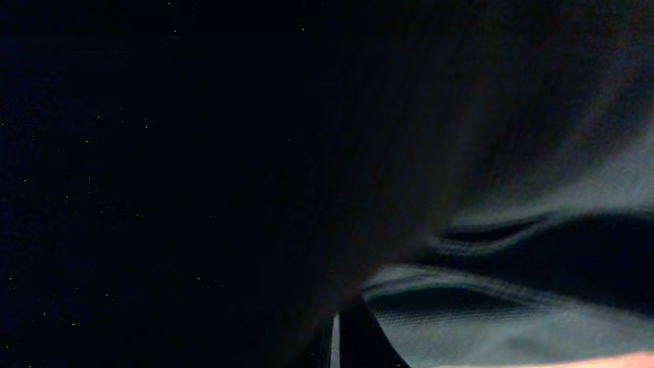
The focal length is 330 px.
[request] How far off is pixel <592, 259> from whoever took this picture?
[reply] Approximately 5 inches
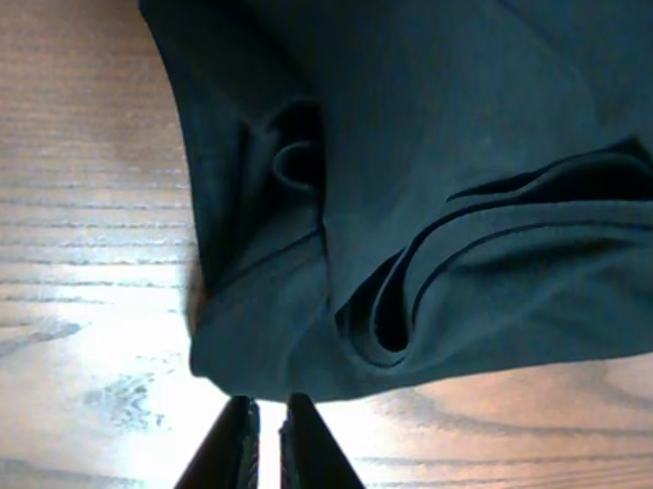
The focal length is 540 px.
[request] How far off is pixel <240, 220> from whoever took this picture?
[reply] Approximately 7 inches
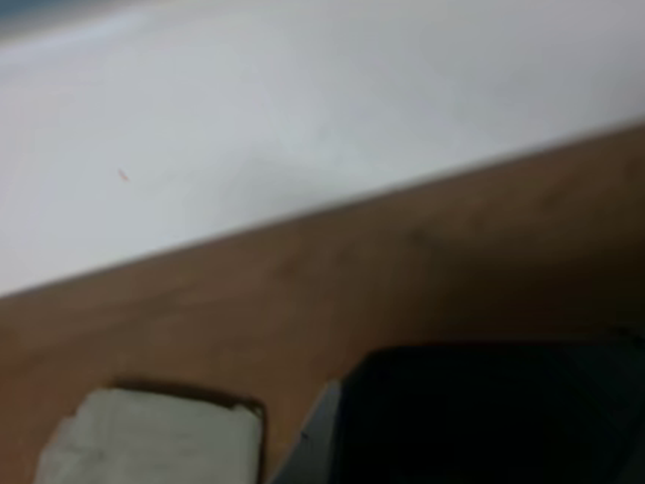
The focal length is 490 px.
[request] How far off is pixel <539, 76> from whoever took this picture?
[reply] Approximately 25 inches
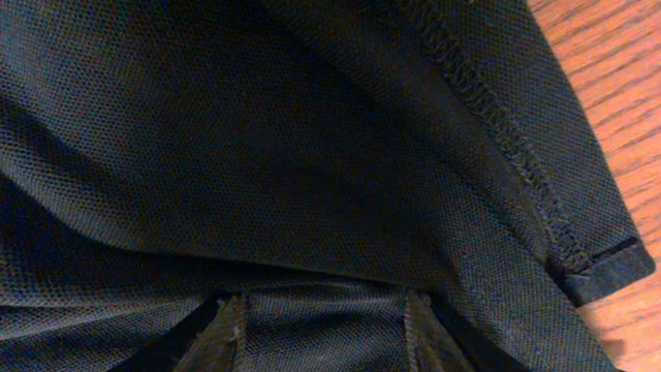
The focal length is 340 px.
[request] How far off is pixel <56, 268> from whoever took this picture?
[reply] Approximately 3 inches
